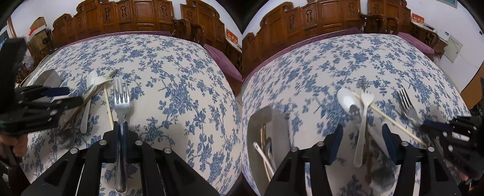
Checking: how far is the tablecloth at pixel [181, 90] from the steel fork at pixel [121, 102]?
138 mm.

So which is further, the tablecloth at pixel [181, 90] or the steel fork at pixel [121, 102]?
The tablecloth.

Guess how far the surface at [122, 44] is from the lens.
357 mm.

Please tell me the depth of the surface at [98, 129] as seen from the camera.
158 mm.

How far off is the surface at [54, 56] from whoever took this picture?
570 mm.

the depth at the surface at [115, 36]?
471 mm.

